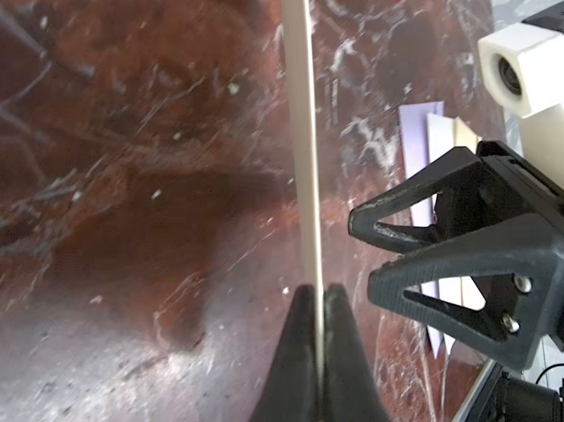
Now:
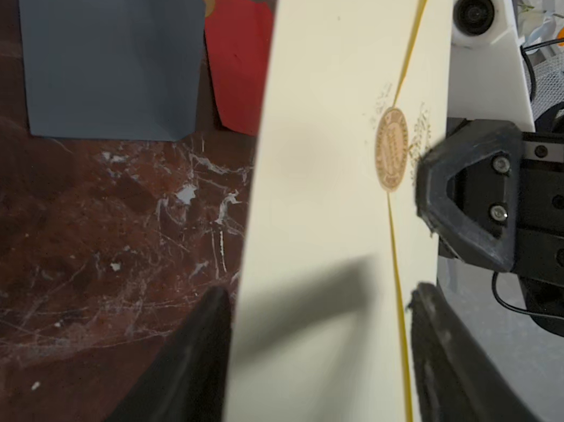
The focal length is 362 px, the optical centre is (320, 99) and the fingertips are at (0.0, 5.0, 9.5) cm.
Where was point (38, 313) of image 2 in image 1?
[157, 119]
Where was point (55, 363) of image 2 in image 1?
[174, 176]
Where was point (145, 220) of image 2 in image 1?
[264, 44]
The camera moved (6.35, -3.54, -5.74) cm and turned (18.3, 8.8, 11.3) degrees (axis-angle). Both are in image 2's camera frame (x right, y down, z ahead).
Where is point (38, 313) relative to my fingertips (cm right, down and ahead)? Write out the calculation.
Same point in image 1: (157, 119)
Lens distortion: small
With the camera's turn undone = (157, 119) rotated by (-18.3, -8.8, -11.3) degrees = (86, 294)
Shift in x = 86 - 38 = 48 px
Pixels from centre = 86 - 320 = -234 px
Depth = (focal length * move right - pixels from centre * move ahead) / shift = (362 * 6.35 - (-234) * (-5.74)) / 48 = (2298.7 - 1343.16) / 48 = 955.54 / 48 = 19.9 cm
Right of the camera ≈ -15.6 cm
Down from the camera ≈ 11.0 cm
From the fingertips = (right, down, depth) - fingertips = (-15.6, 11.0, 19.9) - (0.0, 5.0, 9.5) = (-15.6, 6.0, 10.4) cm
Would closing now pinch that exact spot? no
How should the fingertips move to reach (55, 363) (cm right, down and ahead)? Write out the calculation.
Same point in image 1: (174, 176)
Lens distortion: small
With the camera's turn undone = (174, 176) rotated by (-18.3, -8.8, -11.3) degrees = (111, 366)
Shift in x = 111 - 55 = 56 px
Pixels from centre = 111 - 320 = -209 px
Depth = (focal length * move right - pixels from centre * move ahead) / shift = (362 * 6.35 - (-209) * (-5.74)) / 56 = (2298.7 - 1199.66) / 56 = 1099.04 / 56 = 19.6 cm
Right of the camera ≈ -14.5 cm
Down from the camera ≈ 13.5 cm
From the fingertips = (right, down, depth) - fingertips = (-14.5, 13.5, 19.6) - (0.0, 5.0, 9.5) = (-14.5, 8.5, 10.1) cm
Would closing now pinch that exact spot? no
